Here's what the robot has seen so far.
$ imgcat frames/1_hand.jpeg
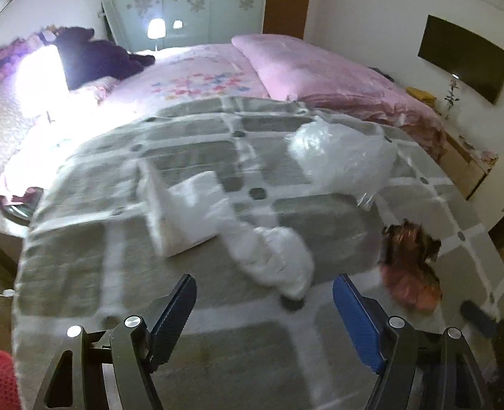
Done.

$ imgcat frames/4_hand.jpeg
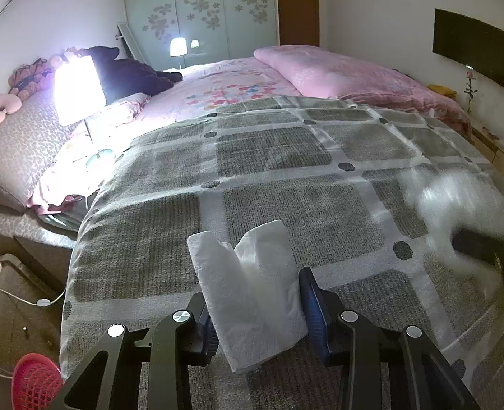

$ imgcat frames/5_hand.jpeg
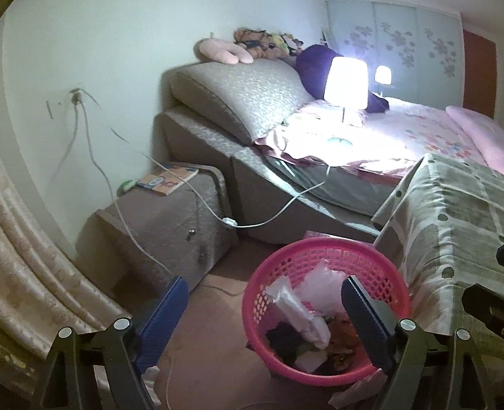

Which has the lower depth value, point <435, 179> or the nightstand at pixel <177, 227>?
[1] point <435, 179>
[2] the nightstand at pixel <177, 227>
[1] point <435, 179>
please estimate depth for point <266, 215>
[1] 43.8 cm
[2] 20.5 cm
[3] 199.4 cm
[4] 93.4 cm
[4] 93.4 cm
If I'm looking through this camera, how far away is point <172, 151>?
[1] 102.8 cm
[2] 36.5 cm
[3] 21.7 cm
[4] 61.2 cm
[1] 102.8 cm
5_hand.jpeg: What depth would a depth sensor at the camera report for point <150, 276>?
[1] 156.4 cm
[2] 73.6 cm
[2] 73.6 cm
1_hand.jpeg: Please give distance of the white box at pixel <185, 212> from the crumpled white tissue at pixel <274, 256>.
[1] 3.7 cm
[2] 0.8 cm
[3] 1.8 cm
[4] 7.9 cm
[4] 7.9 cm
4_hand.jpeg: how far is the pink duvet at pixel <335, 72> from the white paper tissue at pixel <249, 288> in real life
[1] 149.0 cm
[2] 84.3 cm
[2] 84.3 cm
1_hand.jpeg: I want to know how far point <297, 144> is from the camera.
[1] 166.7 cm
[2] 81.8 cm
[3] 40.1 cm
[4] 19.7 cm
[4] 19.7 cm
